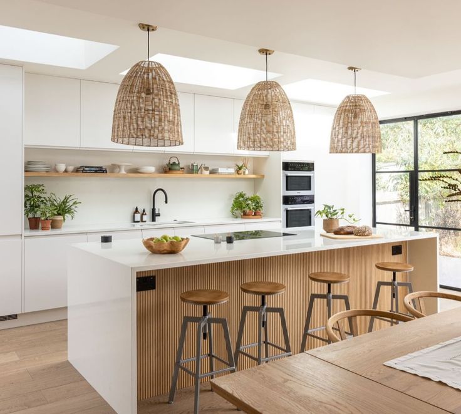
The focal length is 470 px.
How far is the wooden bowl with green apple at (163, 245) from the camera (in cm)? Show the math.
Edges: (142, 242), (188, 242)
Actual span ≈ 29.4 cm
Apparent span = 188 - 142 = 46 px
Depth = focal length * actual span / apparent span = 470 * 29.4 / 46 = 300.4 cm
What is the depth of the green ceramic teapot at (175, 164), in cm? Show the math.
Edges: (174, 156), (174, 171)
Actual span ≈ 19.2 cm
Apparent span = 171 - 156 = 15 px
Depth = focal length * actual span / apparent span = 470 * 19.2 / 15 = 601.6 cm
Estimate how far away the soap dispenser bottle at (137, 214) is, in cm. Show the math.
Edges: (136, 206), (136, 223)
Actual span ≈ 20.6 cm
Apparent span = 223 - 206 = 17 px
Depth = focal length * actual span / apparent span = 470 * 20.6 / 17 = 569.5 cm
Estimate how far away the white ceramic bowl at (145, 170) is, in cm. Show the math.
Edges: (137, 169), (156, 169)
Actual span ≈ 23.1 cm
Apparent span = 156 - 137 = 19 px
Depth = focal length * actual span / apparent span = 470 * 23.1 / 19 = 571.4 cm
